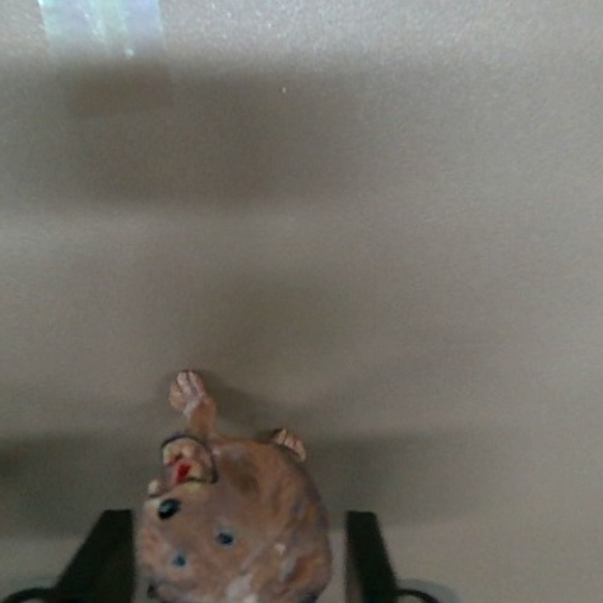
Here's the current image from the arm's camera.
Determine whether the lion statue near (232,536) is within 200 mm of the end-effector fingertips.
Yes
